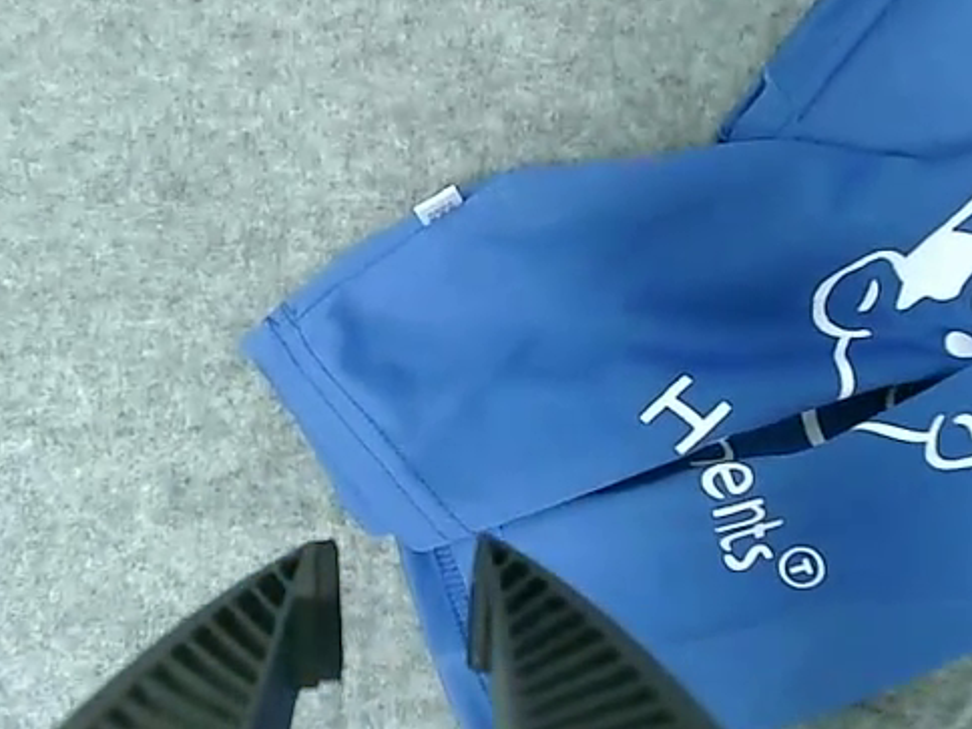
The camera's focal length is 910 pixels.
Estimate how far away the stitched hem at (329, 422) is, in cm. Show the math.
Real size: about 8.1 cm
Edge pixels: (253, 327), (428, 547)
Size in pixels = sqrt((428 - 253)^2 + (547 - 327)^2) = 281 px
Depth = focal length * real size / size in pixels = 910 * 8.1 / 281 = 26.2 cm
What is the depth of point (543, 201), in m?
0.25
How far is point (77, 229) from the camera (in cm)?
25.9
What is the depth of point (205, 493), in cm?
26.4
